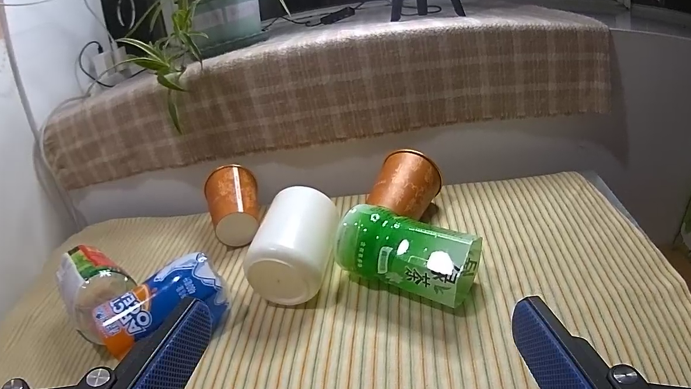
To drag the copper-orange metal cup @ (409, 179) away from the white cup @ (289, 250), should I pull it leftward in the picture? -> no
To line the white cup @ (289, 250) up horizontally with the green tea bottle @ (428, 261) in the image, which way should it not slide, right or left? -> left
